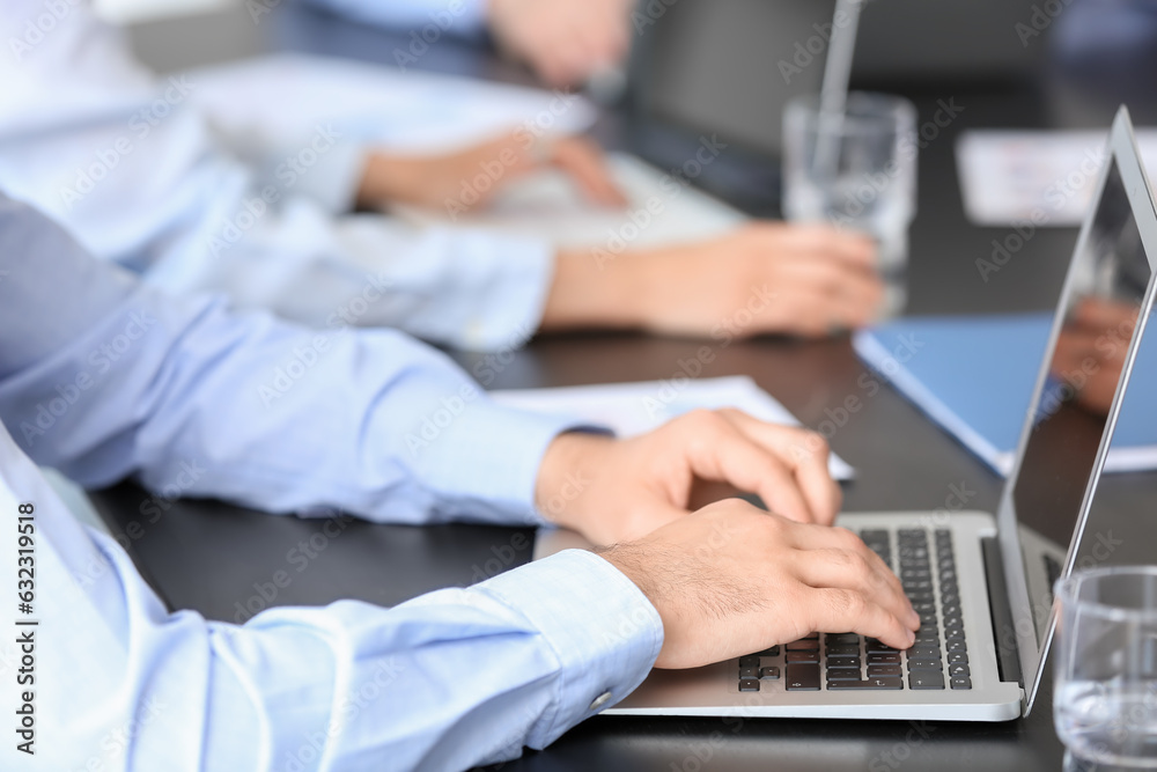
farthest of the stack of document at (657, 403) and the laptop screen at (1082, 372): stack of document
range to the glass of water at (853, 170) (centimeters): 105
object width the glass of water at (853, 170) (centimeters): 8
